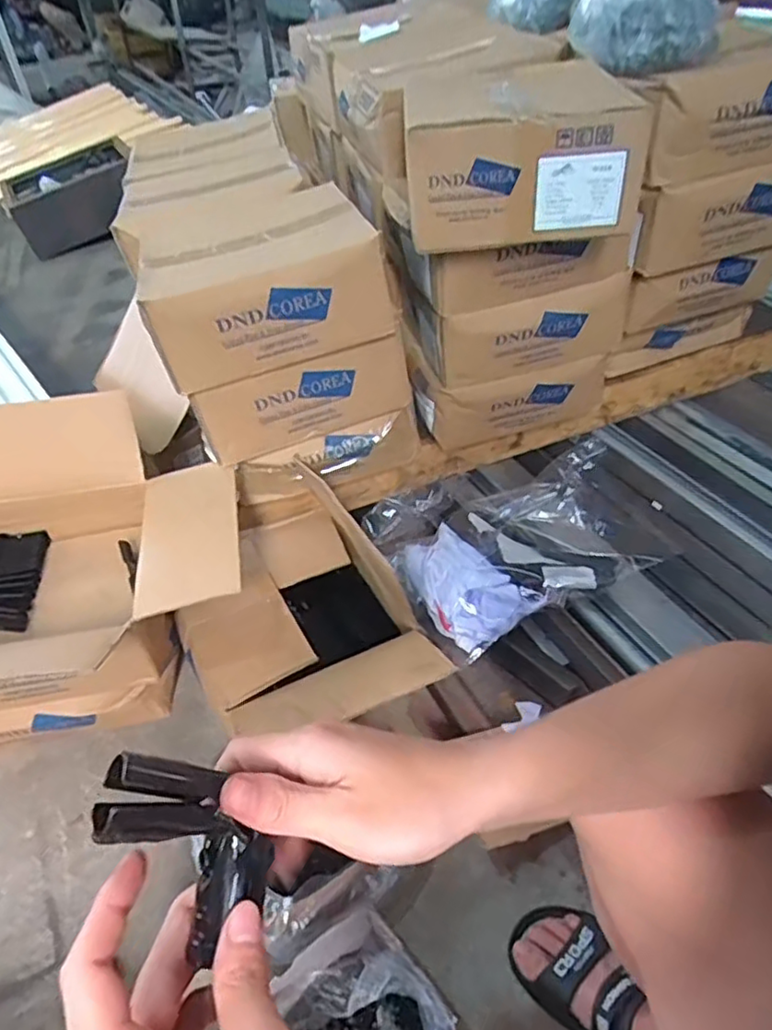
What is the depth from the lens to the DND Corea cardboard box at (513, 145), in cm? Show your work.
Edges: (404, 146), (648, 146)
Physical span across the view ≈ 33.0 cm
Span in the image = 648 - 404 = 244 px
Focal length ≈ 640 px
Depth = focal length × physical span / span in the image = 640 × 33.0 / 244 = 86.6 cm
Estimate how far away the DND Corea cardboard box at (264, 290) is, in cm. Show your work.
Edges: (143, 319), (381, 249)
Physical span across the view ≈ 35.0 cm
Span in the image = √((381 - 143)² + (319 - 249)²) = 248 px
Depth = focal length × physical span / span in the image = 640 × 35.0 / 248 = 90.3 cm
